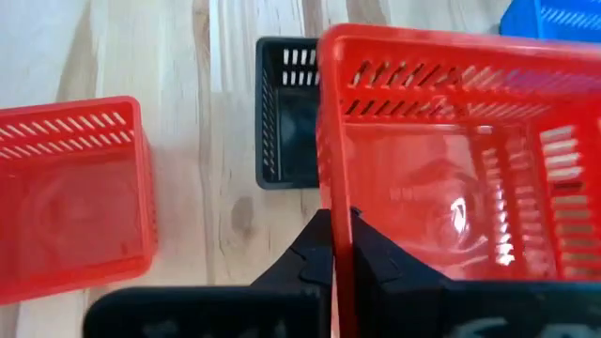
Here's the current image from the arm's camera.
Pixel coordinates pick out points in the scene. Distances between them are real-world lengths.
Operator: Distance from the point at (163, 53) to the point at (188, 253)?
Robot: Just about 17.2 centimeters.
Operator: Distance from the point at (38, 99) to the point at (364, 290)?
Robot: Just about 29.9 centimeters.
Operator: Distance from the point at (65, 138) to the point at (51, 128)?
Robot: Just about 1.4 centimeters.
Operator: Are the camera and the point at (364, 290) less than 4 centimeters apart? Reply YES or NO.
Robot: NO
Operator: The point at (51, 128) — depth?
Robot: 20.2 centimeters, roughly.
